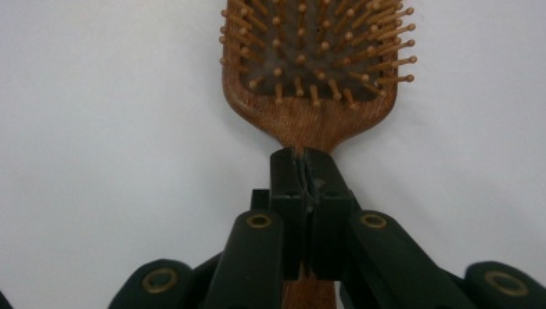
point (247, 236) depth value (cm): 6.6
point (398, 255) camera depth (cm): 6.0
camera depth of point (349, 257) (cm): 7.3
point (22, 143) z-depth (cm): 13.9
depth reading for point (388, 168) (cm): 14.9
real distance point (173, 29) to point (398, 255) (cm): 14.7
